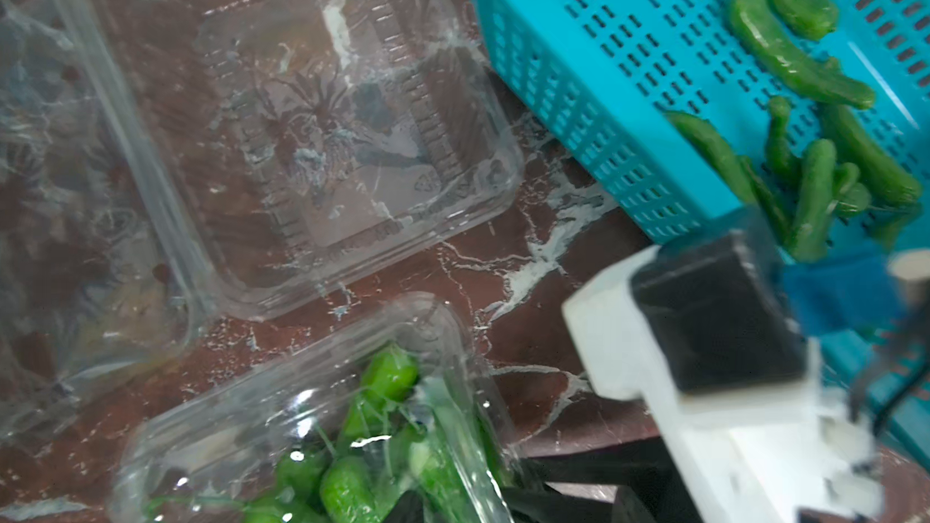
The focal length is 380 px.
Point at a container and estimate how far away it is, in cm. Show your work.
Pixel: (300, 100)
Opposite edges: (126, 152), (450, 2)
Apparent size = √((450 − 126)² + (152 − 2)²) = 357 px
True size ≈ 18.6 cm
Depth = focal length × true size / apparent size = 380 × 18.6 / 357 = 19.8 cm
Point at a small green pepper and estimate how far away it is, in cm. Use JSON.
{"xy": [803, 74], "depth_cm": 23.4}
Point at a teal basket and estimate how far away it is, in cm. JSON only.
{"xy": [639, 9], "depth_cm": 23.3}
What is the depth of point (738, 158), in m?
0.228
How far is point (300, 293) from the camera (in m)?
0.199
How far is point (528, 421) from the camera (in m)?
0.214
